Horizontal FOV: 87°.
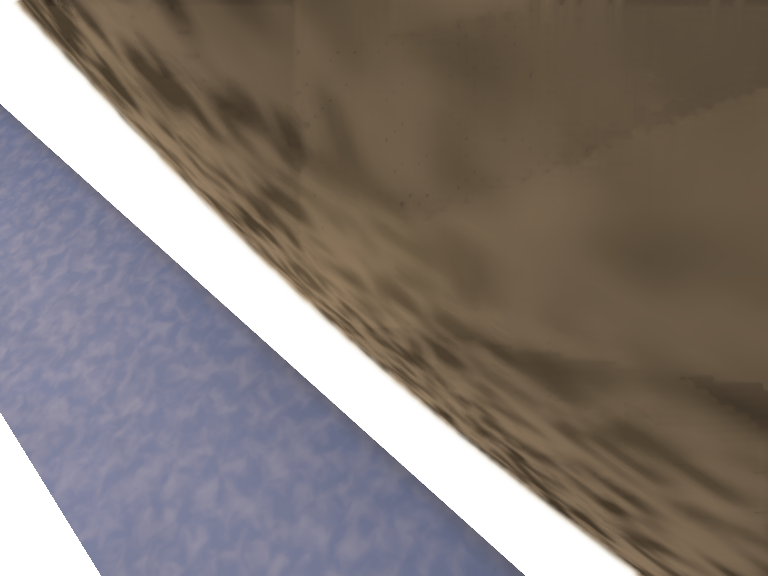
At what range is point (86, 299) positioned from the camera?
1.07 m

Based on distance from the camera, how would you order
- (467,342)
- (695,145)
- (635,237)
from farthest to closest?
(467,342)
(635,237)
(695,145)

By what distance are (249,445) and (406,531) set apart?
361 millimetres

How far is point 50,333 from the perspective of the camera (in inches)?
40.78

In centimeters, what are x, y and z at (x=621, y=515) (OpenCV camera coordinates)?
(14.0, 13.5, 23.8)

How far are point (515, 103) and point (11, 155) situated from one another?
75.10 inches

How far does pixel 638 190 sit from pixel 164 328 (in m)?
1.11

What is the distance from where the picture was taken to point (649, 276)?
86 millimetres

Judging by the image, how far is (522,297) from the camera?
0.418 feet

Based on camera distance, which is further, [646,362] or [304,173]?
[304,173]

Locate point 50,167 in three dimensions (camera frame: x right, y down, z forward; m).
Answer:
(-1.110, -0.401, 1.339)

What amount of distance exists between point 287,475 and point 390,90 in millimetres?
856

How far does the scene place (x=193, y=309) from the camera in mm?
1019

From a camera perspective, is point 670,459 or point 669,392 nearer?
point 669,392

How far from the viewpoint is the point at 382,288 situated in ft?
0.72

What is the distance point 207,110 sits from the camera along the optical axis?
7.71 inches

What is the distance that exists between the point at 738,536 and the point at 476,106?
0.615 feet

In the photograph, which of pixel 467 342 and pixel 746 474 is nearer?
pixel 746 474

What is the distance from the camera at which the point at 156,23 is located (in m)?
0.16

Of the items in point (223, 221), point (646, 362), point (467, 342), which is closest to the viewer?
point (646, 362)

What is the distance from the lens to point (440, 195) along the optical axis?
0.380 ft

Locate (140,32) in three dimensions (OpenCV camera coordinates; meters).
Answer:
(-0.108, -0.113, 0.178)

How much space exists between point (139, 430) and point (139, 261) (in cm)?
46.6
